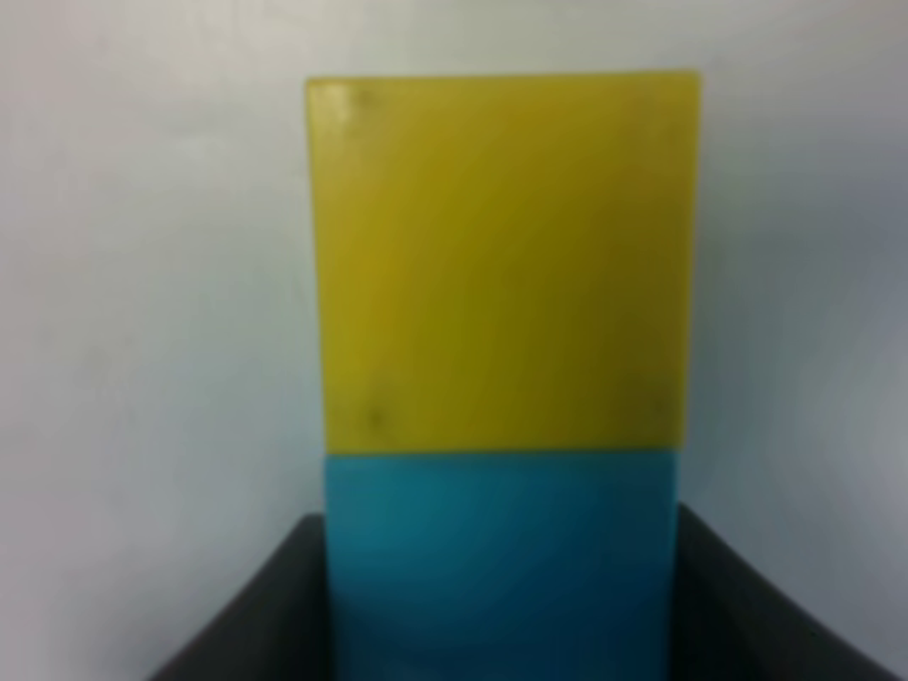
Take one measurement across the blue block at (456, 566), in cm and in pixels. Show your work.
True size ≈ 4.2 cm
Opposite edges: (328, 566), (671, 566)
Size in pixels = 671 − 328 = 343 px
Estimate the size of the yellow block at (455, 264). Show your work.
True size ≈ 4.2 cm
Opposite edges: (318, 267), (690, 259)
Size in pixels = √((690 − 318)² + (267 − 259)²) = 372 px
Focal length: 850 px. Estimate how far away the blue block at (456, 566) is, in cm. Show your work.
Distance from the camera = focal length × true size ÷ size in pixels = 850 × 4.2 ÷ 343 = 10.4 cm
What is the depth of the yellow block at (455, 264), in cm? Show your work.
Distance from the camera = focal length × true size ÷ size in pixels = 850 × 4.2 ÷ 372 = 9.6 cm
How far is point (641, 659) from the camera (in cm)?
10.9
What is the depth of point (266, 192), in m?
0.119
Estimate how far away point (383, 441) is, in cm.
10.2
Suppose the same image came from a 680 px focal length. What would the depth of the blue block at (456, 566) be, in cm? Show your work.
Distance from the camera = focal length × true size ÷ size in pixels = 680 × 4.2 ÷ 343 = 8.3 cm
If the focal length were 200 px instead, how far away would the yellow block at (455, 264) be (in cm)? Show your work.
Distance from the camera = focal length × true size ÷ size in pixels = 200 × 4.2 ÷ 372 = 2.3 cm
